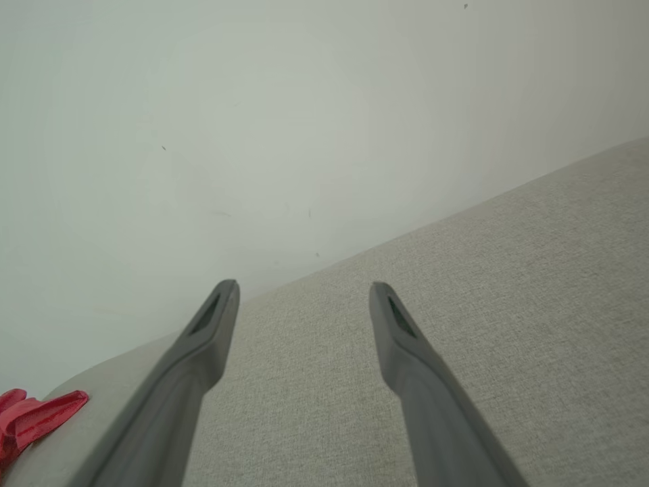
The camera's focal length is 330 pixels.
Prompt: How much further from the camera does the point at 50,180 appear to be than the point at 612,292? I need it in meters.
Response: 0.432 m.

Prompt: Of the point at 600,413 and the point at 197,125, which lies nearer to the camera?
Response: The point at 600,413.

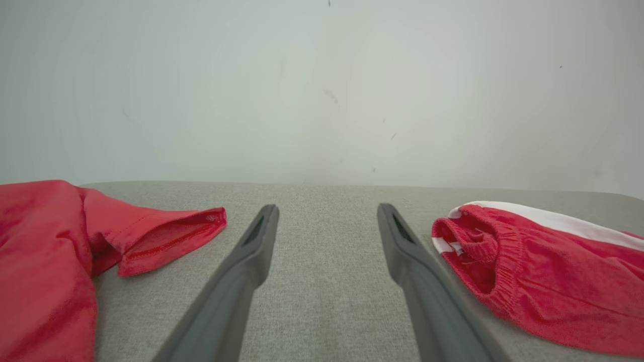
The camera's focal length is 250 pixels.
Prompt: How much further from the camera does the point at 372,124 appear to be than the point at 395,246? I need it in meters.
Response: 0.486 m.

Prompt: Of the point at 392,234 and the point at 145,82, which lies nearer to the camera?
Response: The point at 392,234.

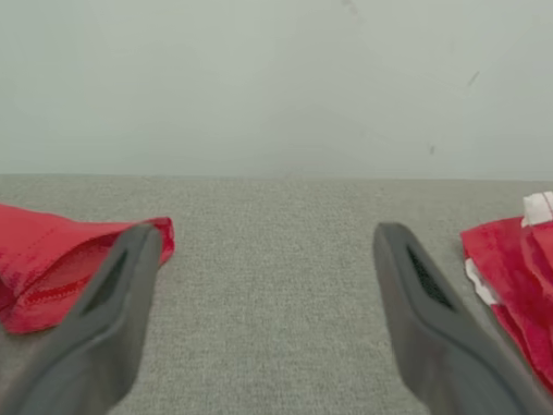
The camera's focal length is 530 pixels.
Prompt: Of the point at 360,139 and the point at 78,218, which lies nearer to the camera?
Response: The point at 78,218.

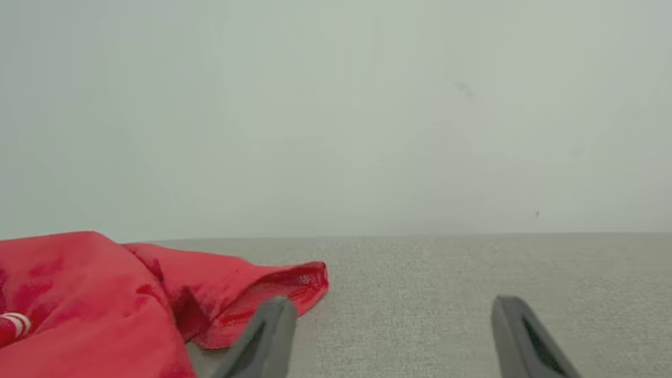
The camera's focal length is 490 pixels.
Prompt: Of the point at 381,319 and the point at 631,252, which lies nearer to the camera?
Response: The point at 381,319.

